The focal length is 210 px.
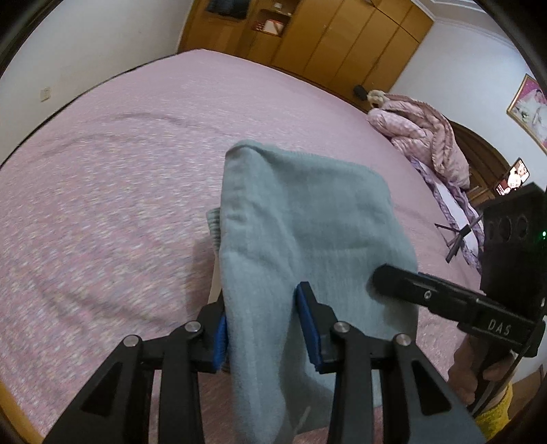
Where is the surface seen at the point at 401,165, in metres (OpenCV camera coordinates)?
(0.621, -0.314, 0.783)

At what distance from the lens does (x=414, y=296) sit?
129mm

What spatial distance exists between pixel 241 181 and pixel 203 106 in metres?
0.349

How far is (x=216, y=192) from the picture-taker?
253mm

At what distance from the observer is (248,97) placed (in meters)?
0.499

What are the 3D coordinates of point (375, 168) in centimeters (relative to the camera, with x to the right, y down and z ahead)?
(33.4, -20.0, 55.7)

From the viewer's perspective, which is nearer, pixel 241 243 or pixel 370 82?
pixel 241 243

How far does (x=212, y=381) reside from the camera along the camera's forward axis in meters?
0.137

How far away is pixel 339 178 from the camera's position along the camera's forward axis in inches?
6.85

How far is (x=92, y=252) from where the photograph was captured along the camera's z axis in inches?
5.95

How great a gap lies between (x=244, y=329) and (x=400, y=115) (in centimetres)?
153.3

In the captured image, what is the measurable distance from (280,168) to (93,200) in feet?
0.687

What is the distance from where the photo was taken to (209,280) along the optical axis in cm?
18.9

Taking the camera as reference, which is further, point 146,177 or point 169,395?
point 146,177

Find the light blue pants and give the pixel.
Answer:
(301,239)

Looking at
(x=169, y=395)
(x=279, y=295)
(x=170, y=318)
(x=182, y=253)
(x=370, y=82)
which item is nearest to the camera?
(x=169, y=395)

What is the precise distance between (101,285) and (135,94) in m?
0.440

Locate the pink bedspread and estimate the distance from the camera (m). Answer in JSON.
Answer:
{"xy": [120, 171], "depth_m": 0.213}

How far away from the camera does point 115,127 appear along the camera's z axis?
0.822 ft
